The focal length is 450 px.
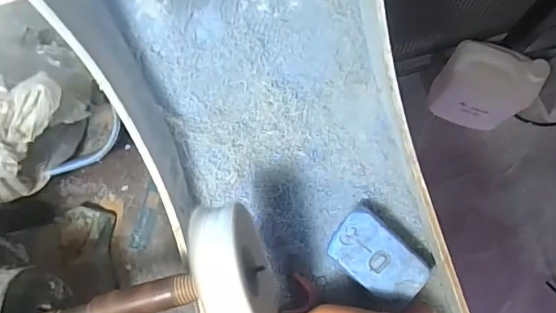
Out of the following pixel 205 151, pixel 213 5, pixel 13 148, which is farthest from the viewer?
pixel 205 151

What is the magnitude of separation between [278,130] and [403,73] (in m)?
0.81

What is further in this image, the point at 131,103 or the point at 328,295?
the point at 328,295

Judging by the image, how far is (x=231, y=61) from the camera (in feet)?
1.24

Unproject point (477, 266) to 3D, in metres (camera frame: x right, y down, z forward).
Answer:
(0.498, 0.273, 1.052)

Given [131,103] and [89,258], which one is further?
[89,258]

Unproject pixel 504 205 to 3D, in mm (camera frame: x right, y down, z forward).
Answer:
(566, 121, 1051)

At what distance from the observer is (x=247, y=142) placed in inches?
15.42

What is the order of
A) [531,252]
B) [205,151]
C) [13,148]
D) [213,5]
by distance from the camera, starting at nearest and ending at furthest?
[13,148] → [213,5] → [205,151] → [531,252]

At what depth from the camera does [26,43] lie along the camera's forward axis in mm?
342

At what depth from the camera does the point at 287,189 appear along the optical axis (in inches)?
15.08

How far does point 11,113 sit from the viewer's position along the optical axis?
0.29 meters

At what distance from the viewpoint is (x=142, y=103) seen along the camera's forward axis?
35.8cm

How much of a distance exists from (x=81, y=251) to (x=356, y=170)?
23.2 cm

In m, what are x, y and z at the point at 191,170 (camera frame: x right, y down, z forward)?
(-0.070, 0.013, 0.400)

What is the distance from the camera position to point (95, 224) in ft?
1.29

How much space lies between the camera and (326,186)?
37.9 cm

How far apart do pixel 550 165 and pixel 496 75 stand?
0.39m

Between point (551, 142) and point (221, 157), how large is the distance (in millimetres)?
986

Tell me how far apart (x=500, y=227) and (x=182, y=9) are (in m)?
0.97

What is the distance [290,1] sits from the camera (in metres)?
0.36

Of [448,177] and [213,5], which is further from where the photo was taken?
[448,177]

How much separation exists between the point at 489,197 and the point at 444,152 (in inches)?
6.28
